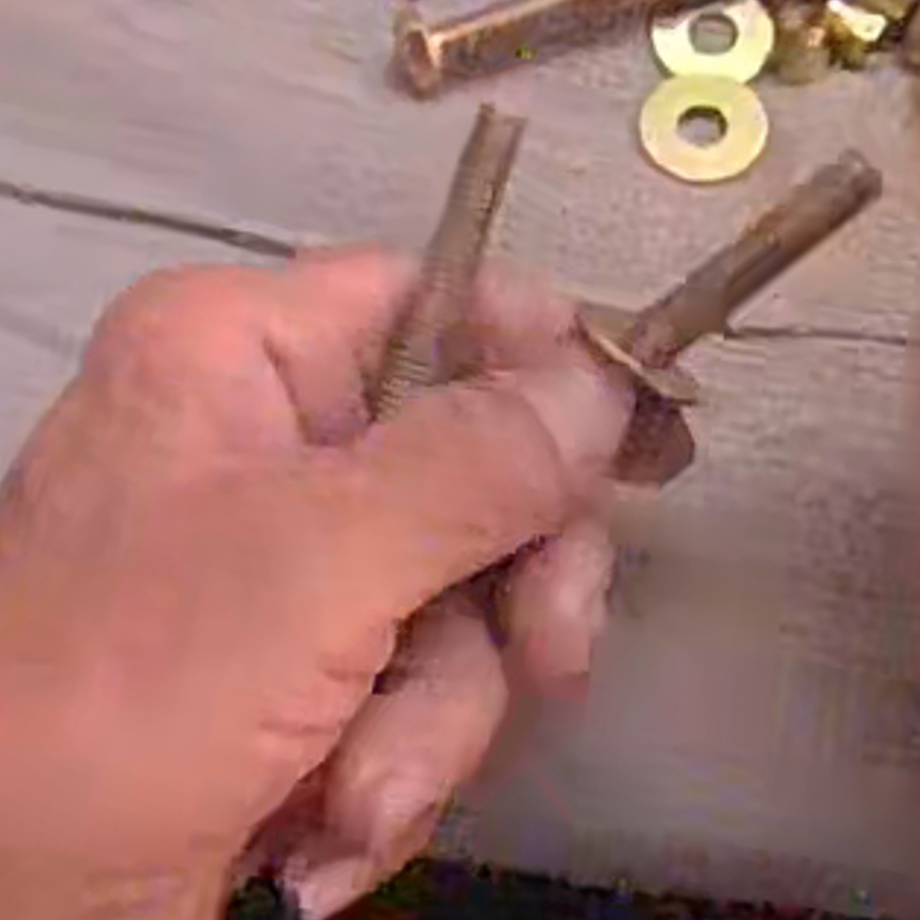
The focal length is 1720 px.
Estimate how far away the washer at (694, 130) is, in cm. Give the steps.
Opposite edges: (636, 130), (769, 130)
Physical span ≈ 2.2 cm
Apparent span = 769 - 636 = 133 px
Distance = focal length × physical span / apparent span = 1720 × 2.2 / 133 = 28.5 cm
